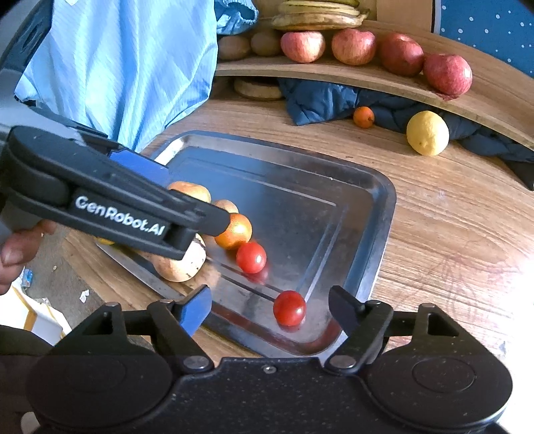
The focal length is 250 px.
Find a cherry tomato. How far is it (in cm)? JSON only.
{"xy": [290, 305], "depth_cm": 17.0}
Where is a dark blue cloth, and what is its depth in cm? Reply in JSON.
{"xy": [312, 101], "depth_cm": 31.1}
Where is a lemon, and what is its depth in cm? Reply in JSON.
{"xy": [427, 131], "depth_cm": 22.7}
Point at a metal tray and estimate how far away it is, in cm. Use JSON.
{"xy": [319, 214], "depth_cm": 23.4}
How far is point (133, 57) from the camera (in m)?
0.25
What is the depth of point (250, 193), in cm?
26.2
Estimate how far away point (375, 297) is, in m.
0.18
